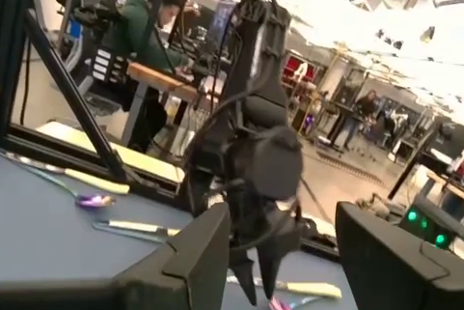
Prompt: How far do I need to slide sideways to line up with the iridescent spoon at pixel (283, 309) (inches)?
Response: 1.5 in to the right

Prompt: how far is the iridescent spoon at pixel (283, 309) in front of gripper along the direction its pointing
(in inches)
Response: 10.0 in

Prompt: How much should the hand move up or down, in its own frame, to line up with the iridescent spoon at pixel (283, 309) (inches)?
Response: 11.6 in down

